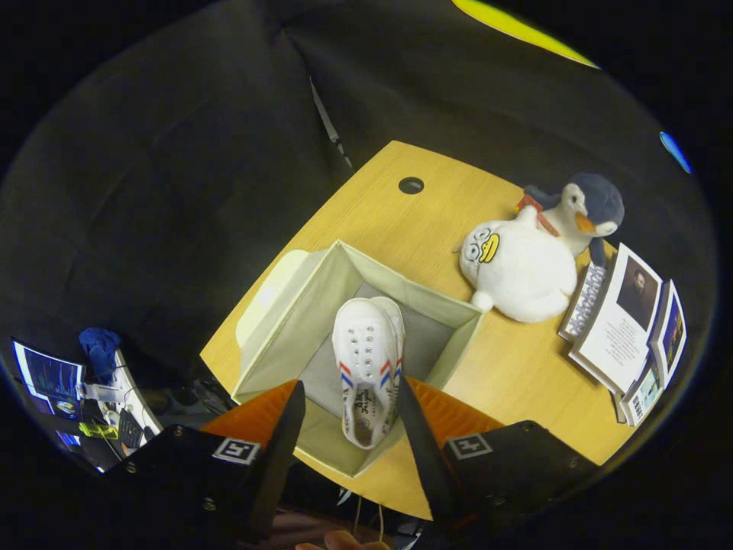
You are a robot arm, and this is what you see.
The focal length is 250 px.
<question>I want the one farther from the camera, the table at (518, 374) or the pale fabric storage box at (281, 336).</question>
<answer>The table</answer>
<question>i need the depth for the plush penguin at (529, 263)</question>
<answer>293 millimetres</answer>
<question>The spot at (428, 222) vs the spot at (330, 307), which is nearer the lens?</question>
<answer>The spot at (330, 307)</answer>
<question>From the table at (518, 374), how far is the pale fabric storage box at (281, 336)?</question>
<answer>377 millimetres</answer>
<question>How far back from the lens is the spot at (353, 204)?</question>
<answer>553 millimetres</answer>
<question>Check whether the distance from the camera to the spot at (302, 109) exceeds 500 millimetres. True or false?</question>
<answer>True</answer>
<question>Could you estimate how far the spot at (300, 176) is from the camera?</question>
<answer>879 millimetres</answer>
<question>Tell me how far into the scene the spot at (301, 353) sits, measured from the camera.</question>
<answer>358 millimetres</answer>
